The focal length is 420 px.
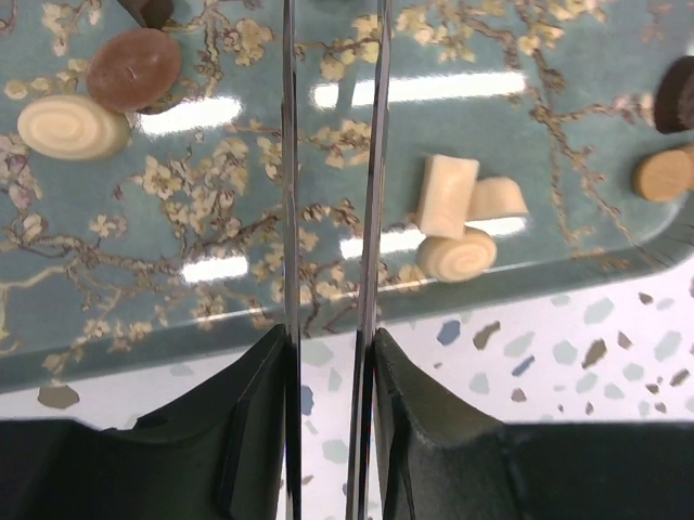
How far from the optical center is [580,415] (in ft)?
0.868

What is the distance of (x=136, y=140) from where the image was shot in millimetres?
179

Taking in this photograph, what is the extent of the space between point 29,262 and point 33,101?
0.228 feet

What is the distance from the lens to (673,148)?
0.210 m

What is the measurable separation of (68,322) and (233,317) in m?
0.076

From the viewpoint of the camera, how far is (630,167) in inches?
8.51

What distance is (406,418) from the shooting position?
2.80 inches

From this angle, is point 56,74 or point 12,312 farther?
point 12,312

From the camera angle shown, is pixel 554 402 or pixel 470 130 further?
pixel 554 402

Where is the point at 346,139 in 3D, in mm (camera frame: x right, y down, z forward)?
(-3, -56, 191)

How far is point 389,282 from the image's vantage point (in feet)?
0.706

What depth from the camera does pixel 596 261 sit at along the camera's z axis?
0.225 metres

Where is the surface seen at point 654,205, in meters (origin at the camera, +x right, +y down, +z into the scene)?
(0.162, -0.031, 0.225)

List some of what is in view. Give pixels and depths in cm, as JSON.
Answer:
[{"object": "cream swirl", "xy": [72, 125], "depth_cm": 16.1}, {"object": "brown disc", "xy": [132, 67], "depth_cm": 15.3}]

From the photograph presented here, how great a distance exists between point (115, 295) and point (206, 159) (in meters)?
0.078

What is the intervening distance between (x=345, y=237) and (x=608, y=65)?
0.493 ft

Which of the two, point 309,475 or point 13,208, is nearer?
point 13,208

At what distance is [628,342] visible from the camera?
0.254 m
